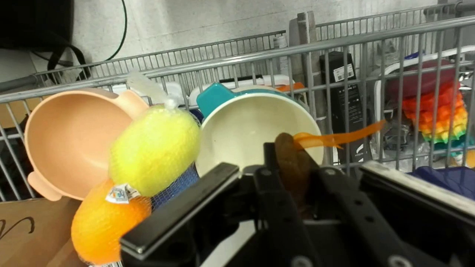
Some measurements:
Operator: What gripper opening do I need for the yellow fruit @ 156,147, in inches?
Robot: About 3.2 inches
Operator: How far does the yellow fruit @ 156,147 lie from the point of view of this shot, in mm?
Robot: About 213 millimetres
